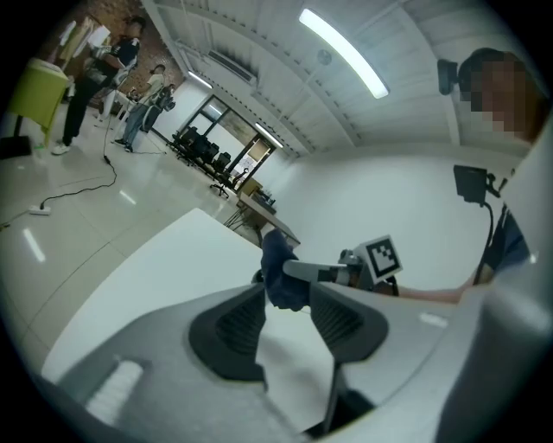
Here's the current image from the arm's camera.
Q: From the camera's point of view, is the spot at (375,132) or the spot at (205,109) farther away?
A: the spot at (205,109)
Q: Is the camera closer to the spot at (288,180) than to the spot at (332,125)?
A: no
Q: The spot at (229,237) vs the spot at (298,151): is the first one farther from the camera?
A: no
Q: What distance separates the spot at (270,217) from the camera, in m? Roughly is fine.
A: ~1.8 m
Q: Can you measure the spot at (375,132) to the spot at (332,125), in m? Roughly is fine.
A: ~1.0 m
